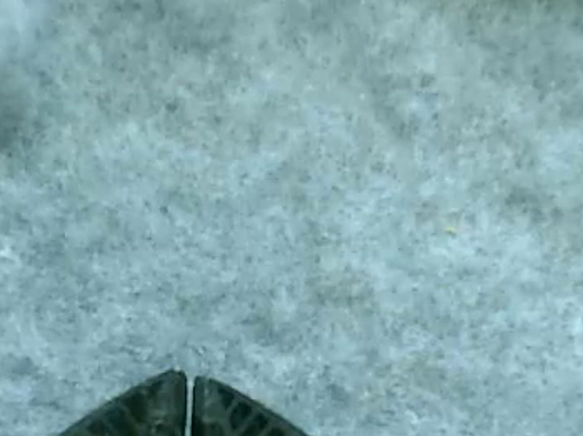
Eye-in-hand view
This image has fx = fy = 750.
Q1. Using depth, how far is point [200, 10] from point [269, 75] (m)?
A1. 0.018

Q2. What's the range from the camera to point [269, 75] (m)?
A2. 0.145

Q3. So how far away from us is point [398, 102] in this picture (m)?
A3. 0.147

